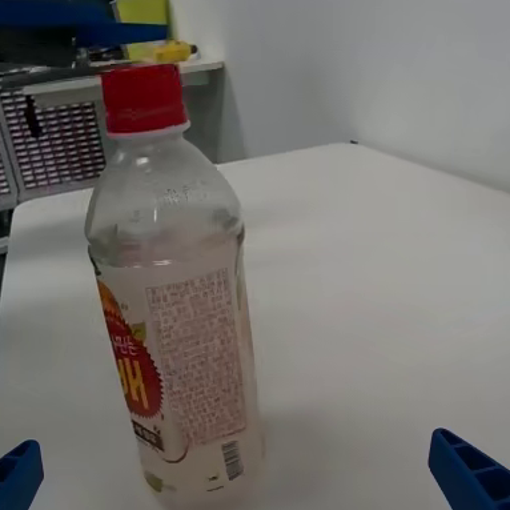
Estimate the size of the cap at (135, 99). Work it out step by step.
Real size ≈ 2.9 cm
Endpoints: (104, 103), (182, 93)
Size in the image = √((182 - 104)² + (103 - 93)²) = 79 px
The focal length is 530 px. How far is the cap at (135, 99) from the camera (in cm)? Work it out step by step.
Depth = focal length · real size / size in the image = 530 · 2.9 / 79 = 19.5 cm
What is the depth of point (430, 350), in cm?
36.9
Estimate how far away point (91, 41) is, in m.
0.48
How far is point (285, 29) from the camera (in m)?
1.12
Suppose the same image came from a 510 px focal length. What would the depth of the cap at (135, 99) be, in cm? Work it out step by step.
Depth = focal length · real size / size in the image = 510 · 2.9 / 79 = 18.7 cm
